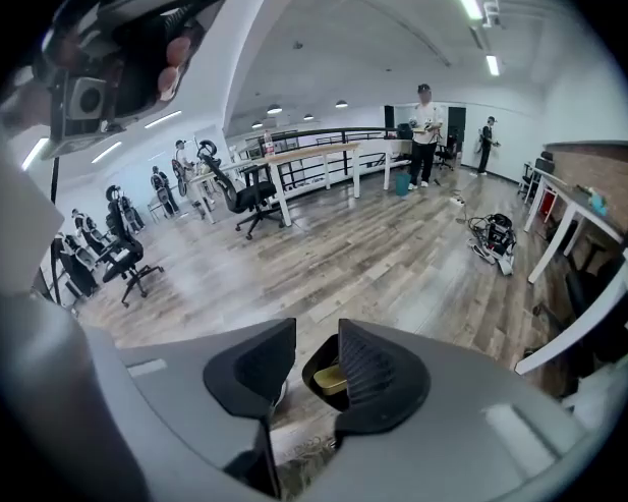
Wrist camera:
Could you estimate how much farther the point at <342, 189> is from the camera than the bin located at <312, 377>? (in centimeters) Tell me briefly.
196.3 centimeters more distance.
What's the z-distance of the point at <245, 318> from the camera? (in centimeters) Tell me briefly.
90.8 centimeters.
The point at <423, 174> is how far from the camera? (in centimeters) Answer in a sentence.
It's roughly 215.6 centimeters from the lens.
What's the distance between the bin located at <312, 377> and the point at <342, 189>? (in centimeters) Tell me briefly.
Straight line: 253.1 centimeters.
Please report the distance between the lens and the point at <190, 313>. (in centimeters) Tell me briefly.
Around 96.7 centimeters.
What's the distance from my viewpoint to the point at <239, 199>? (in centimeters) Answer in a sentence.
I'd estimate 149.4 centimeters.
